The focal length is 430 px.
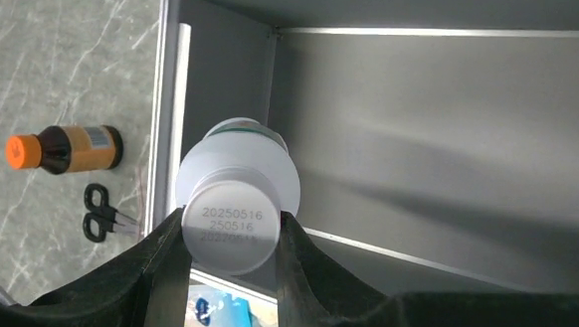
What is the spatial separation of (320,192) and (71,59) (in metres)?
0.315

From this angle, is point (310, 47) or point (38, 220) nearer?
point (310, 47)

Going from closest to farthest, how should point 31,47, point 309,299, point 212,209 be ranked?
point 309,299
point 212,209
point 31,47

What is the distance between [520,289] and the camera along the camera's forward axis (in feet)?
0.880

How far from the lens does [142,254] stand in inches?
3.82

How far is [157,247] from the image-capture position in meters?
0.102

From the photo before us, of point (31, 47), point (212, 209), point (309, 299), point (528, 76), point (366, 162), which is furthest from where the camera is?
point (31, 47)

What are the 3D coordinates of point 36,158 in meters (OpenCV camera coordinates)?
(-0.212, -0.004, 0.343)

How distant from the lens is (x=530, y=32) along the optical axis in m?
0.255

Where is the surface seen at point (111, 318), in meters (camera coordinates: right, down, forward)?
(-0.028, 0.024, 0.064)

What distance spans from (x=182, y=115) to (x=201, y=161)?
10.1 centimetres

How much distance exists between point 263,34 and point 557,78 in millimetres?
184

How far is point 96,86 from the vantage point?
42.8 centimetres

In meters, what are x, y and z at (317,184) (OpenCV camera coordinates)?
(0.020, 0.015, 0.322)

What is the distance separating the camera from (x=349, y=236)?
12.37 inches

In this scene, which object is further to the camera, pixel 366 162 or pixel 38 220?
pixel 38 220

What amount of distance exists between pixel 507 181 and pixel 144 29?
32.2 cm

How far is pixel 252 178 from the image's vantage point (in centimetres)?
12.8

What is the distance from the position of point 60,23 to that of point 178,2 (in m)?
0.295

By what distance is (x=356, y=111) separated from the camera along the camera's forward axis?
0.305m

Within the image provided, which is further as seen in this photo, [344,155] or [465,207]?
[344,155]

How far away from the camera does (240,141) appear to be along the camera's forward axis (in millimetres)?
151

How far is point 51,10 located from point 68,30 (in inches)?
1.51
